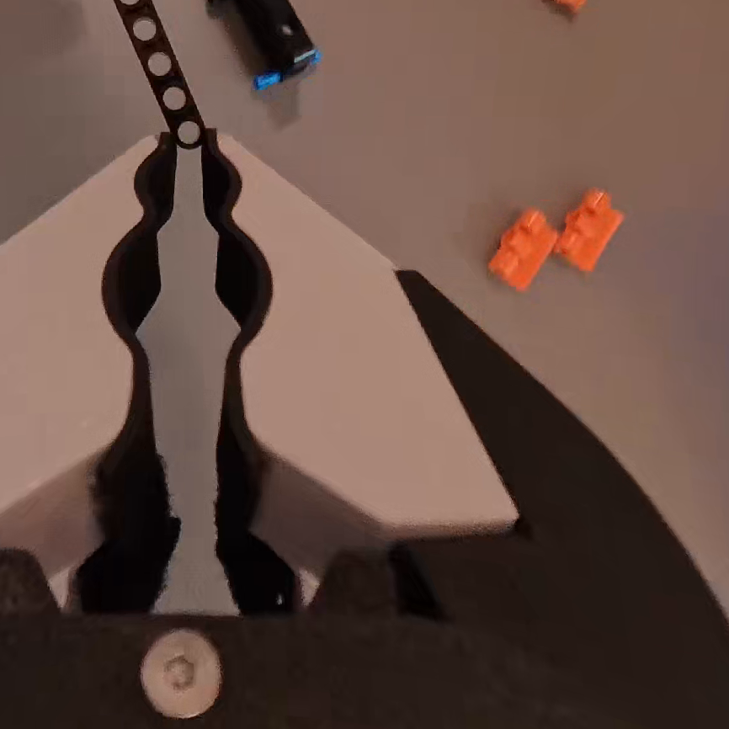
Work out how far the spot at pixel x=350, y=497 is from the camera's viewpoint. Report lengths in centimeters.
Around 7.2 cm.
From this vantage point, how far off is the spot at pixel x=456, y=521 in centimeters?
Around 7.3 cm.
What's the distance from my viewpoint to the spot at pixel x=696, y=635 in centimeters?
Around 7.1 cm.
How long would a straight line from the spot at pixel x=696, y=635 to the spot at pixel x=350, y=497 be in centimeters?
Around 2.9 cm.
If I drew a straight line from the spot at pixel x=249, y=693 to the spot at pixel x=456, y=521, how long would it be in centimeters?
Around 2.6 cm.
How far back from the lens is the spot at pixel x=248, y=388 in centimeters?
Around 7.8 cm.
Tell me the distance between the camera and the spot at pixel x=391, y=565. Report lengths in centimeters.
Around 6.9 cm.
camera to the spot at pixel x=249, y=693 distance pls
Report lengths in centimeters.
Around 5.5 cm.
